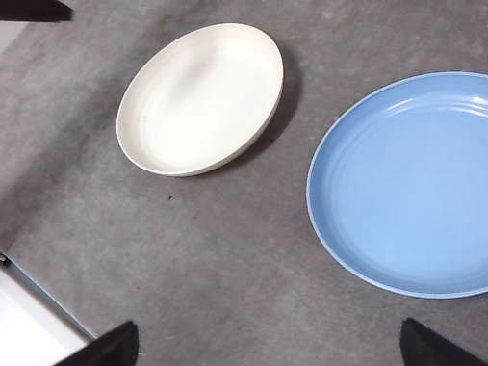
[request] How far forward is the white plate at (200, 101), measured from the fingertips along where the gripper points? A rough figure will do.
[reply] Roughly 16 inches.
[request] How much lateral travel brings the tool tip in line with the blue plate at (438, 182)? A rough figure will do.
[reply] Right: 5 inches.
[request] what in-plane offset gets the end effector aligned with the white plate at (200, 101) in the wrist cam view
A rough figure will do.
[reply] Left: 3 inches / up: 1 inch.
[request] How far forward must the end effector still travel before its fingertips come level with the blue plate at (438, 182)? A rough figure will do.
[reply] Roughly 9 inches.
